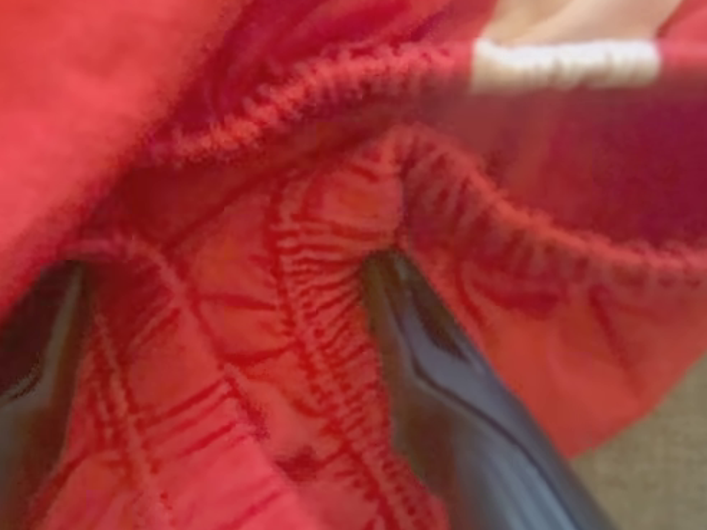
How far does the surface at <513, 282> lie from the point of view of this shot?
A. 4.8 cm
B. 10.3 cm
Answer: B
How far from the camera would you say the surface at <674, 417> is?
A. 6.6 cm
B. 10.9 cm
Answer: B
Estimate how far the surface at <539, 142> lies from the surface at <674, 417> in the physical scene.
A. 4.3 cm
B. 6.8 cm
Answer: A
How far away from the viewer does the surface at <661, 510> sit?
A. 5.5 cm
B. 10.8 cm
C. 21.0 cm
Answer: B
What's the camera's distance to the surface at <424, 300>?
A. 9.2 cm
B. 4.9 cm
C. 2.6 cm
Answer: A
